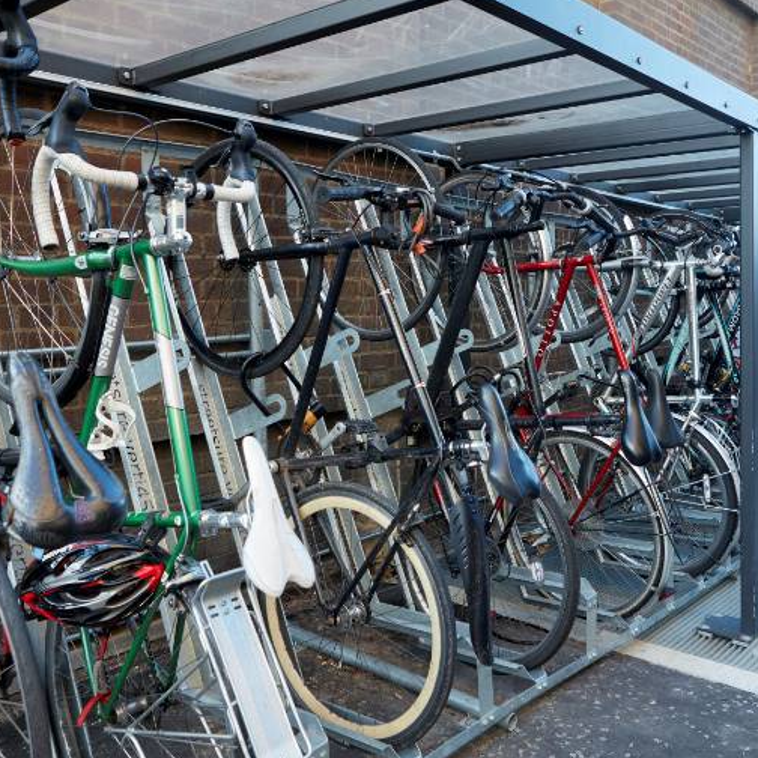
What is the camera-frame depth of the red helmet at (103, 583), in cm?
171.0
